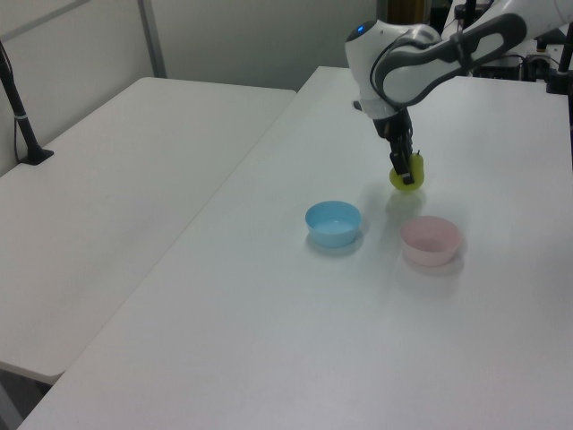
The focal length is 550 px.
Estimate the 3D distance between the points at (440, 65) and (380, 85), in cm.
11.1
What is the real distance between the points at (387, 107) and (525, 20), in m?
0.31
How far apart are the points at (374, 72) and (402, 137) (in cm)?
17.8
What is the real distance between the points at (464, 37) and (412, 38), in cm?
12.3
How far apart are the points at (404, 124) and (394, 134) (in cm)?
2.8
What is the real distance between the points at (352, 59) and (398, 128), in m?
0.18
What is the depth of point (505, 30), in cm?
86.9
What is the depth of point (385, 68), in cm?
96.5
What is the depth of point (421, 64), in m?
0.94
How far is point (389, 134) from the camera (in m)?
1.15
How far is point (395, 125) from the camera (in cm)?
113.1
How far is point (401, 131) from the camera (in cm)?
114.0
